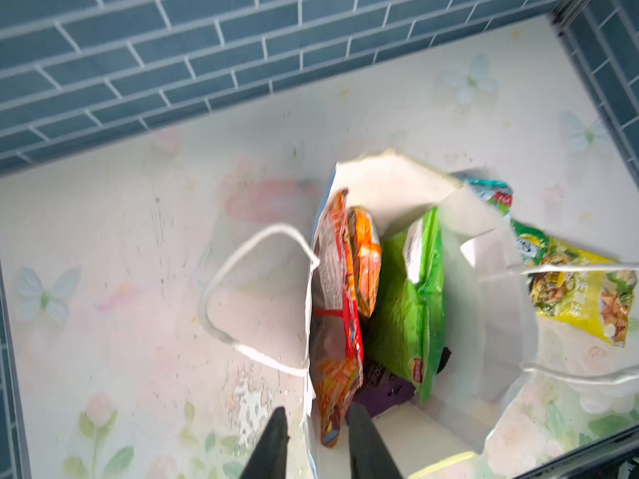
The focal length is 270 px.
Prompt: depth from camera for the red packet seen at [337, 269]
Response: 24.7cm

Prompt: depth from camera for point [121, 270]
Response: 44.6cm

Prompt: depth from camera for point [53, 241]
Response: 45.4cm

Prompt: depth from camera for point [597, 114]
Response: 54.2cm

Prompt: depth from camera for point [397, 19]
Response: 49.4cm

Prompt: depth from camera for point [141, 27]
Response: 38.0cm

